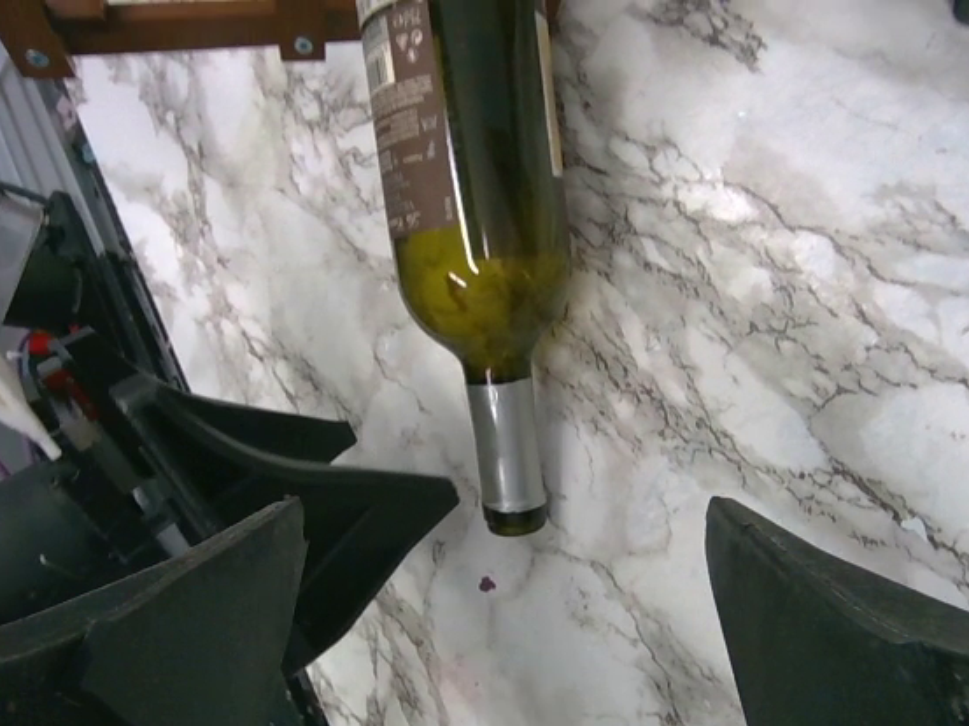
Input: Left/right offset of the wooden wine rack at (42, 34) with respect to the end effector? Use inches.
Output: left 7.3 in
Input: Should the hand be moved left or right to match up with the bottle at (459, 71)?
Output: left
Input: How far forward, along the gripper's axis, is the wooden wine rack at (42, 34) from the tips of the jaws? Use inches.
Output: roughly 8.3 in
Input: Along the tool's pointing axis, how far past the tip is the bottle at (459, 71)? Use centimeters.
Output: roughly 17.3 cm
